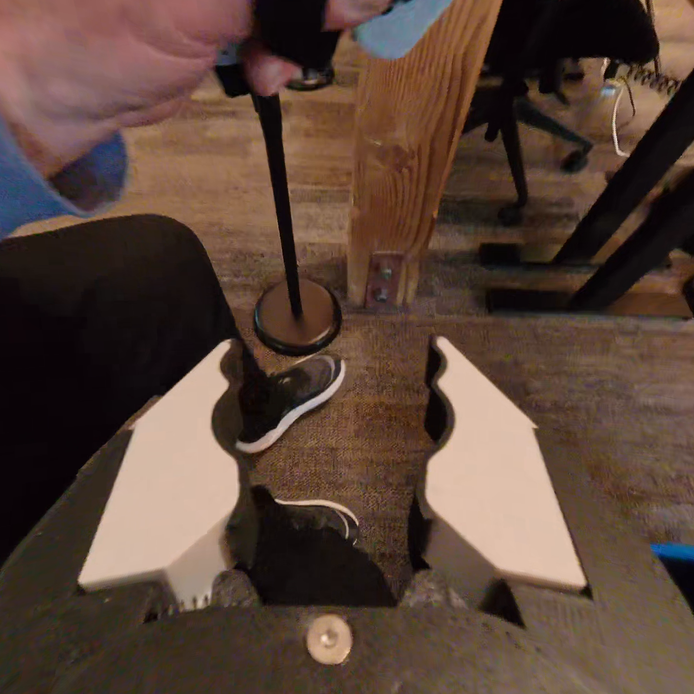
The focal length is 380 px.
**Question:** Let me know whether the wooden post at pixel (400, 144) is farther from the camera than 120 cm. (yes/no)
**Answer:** no

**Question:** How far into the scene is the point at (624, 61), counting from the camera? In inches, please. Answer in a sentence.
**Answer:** The point at (624, 61) lies at roughly 39.4 in from the camera.

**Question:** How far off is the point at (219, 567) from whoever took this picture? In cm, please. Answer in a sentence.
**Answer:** The estimated depth of the point at (219, 567) from the camera is 6.5 cm.

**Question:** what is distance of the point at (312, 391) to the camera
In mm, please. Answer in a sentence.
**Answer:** The depth of the point at (312, 391) is 894 mm.

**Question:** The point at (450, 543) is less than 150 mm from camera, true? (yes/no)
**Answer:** yes

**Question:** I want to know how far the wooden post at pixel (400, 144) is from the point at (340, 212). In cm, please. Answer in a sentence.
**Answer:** Going straight from the wooden post at pixel (400, 144) to the point at (340, 212) covers 60.9 cm.

